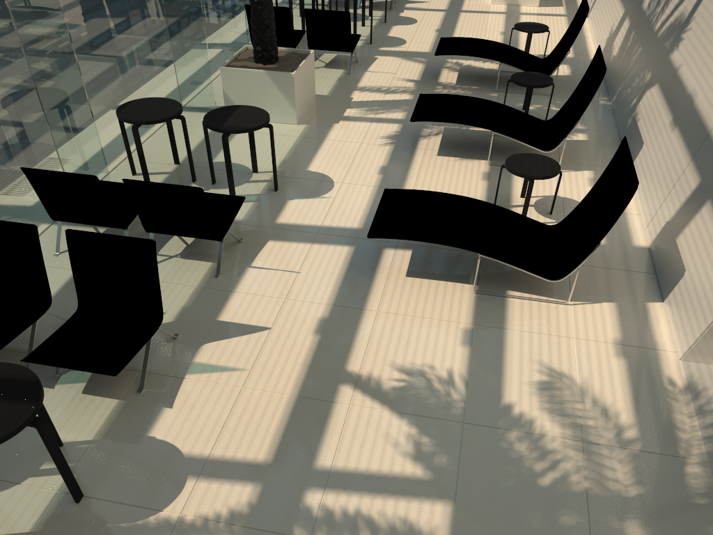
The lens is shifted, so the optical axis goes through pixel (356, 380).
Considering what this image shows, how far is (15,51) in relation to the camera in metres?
5.36

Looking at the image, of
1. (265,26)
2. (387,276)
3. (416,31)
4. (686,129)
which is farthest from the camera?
(416,31)

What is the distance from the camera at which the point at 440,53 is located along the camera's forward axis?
898 centimetres

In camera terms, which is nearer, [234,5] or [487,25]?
[234,5]

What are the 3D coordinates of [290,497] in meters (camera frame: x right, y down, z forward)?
(-0.42, 0.74, 3.82)

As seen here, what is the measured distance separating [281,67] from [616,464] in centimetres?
666

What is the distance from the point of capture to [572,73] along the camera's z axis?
32.1ft

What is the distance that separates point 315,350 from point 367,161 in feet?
11.5

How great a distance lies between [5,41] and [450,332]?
4.57m

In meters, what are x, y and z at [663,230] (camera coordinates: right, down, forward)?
(2.94, -1.43, 5.81)

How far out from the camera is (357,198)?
6658mm

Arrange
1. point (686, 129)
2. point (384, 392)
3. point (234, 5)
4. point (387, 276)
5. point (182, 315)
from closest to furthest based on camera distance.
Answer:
point (384, 392), point (182, 315), point (387, 276), point (686, 129), point (234, 5)

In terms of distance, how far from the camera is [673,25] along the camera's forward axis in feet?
23.9

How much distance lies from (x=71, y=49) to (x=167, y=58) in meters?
2.85

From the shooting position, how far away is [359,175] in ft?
23.2

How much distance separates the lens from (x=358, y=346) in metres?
4.88

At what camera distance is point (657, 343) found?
4951mm

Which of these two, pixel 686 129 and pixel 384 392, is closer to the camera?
pixel 384 392

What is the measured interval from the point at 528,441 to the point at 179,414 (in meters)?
2.45

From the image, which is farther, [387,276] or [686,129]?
[686,129]

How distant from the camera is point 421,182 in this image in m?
6.95

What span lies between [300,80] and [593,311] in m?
5.11

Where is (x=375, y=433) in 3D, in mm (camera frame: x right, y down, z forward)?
(133, 369, 4216)
